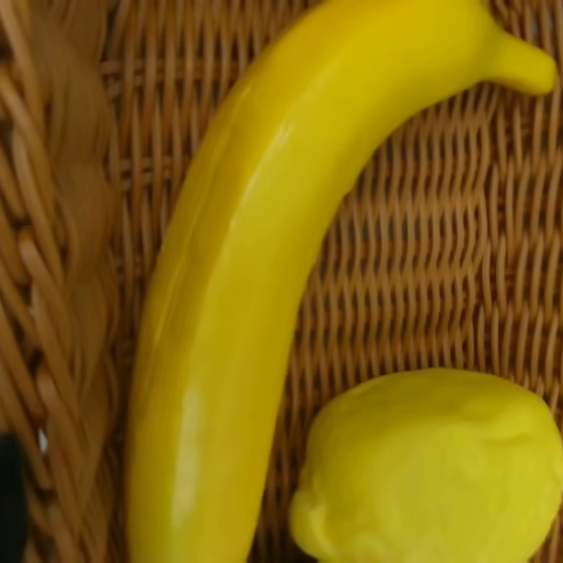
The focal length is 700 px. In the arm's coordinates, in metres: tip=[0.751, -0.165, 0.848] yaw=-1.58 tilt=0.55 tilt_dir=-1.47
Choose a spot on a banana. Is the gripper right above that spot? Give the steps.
Banana: pixel (258, 270)
Where the gripper would land: (195, 367)
Offset right in the image ≈ 0.017 m
Offset up in the image ≈ 0.019 m
Image right, in the arm's axes = (cos(yaw), sin(yaw)) = (cos(-1.58), sin(-1.58)) = (-0.009, -1.000)
Image up, in the arm's axes = (-sin(yaw), cos(yaw)) = (1.000, -0.009)
Move = offset right × image right + offset up × image up = 0.017 × (-0.009, -1.000) + 0.019 × (1.000, -0.009) = (0.019, -0.017) m
Target = tip + move = (0.751, -0.165) + (0.019, -0.017) = (0.770, -0.182) m
Length of the move = √(0.019² + (-0.017)²) = 0.025 m
Lined up (within 0.02 m)? 0.025 ≥ 0.02, so no
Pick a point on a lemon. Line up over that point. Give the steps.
Lemon: pixel (429, 469)
Where the gripper would land: (195, 367)
Offset right in the image ≈ 0.051 m
Offset up in the image ≈ -0.033 m
Image right, in the arm's axes = (cos(yaw), sin(yaw)) = (cos(-1.58), sin(-1.58)) = (-0.009, -1.000)
Image up, in the arm's axes = (-sin(yaw), cos(yaw)) = (1.000, -0.009)
Move = offset right × image right + offset up × image up = 0.051 × (-0.009, -1.000) + (-0.033) × (1.000, -0.009) = (-0.033, -0.051) m
Target = tip + move = (0.751, -0.165) + (-0.033, -0.051) = (0.718, -0.216) m
Length of the move = √((-0.033)² + (-0.051)²) = 0.061 m
Lined up before the move (within 0.02 m)? 0.061 ≥ 0.02, so no
